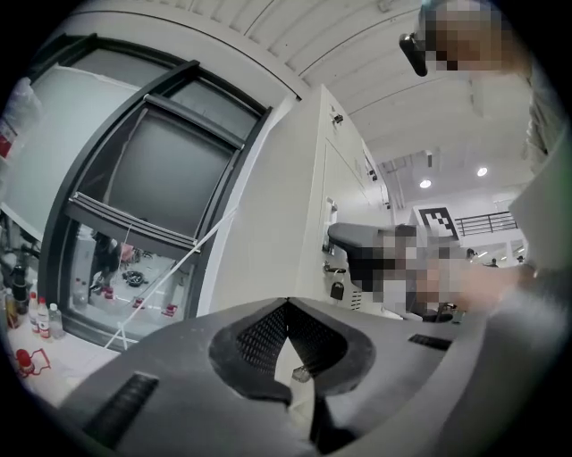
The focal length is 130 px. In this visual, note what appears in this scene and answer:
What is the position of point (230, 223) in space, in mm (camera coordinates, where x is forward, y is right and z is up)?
(550, -241, 23)

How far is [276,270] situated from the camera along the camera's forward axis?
0.727 feet

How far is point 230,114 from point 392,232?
5.204 ft

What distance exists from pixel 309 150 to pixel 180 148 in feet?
3.20

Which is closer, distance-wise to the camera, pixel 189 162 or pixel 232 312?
pixel 232 312

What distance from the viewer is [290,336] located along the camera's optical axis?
9.6 centimetres

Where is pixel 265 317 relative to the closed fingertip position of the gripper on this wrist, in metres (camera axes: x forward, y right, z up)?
(-0.033, -0.021, -0.003)

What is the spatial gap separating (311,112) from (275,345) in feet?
1.81

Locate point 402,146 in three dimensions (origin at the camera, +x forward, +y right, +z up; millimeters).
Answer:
(1186, 1412, 1003)

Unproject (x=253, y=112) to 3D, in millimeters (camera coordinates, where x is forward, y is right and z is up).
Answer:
(1174, -360, 1262)

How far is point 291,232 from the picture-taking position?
0.740 feet

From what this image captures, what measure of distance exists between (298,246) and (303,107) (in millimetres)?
586

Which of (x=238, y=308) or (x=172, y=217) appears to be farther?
(x=172, y=217)

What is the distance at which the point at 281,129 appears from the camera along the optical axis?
527mm

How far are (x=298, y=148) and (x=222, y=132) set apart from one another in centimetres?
84.9

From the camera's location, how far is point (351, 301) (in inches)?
11.29

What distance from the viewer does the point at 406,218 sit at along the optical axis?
5.12 meters

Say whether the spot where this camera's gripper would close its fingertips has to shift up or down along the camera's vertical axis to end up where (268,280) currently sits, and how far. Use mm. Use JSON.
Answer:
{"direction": "down", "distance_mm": 38}

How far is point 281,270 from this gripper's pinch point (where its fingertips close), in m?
0.10

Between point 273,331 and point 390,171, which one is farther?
point 390,171

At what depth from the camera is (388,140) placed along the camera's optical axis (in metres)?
1.32

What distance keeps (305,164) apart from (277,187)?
0.09 m

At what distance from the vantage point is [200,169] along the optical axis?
802 millimetres

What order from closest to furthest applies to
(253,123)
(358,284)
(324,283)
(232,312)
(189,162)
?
(232,312), (358,284), (324,283), (189,162), (253,123)

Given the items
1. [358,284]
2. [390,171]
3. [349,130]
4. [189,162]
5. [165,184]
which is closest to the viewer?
[358,284]

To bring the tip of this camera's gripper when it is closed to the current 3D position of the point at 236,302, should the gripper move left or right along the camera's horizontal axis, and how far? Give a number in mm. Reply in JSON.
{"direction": "left", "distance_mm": 129}

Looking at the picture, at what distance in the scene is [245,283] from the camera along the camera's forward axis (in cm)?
28.6
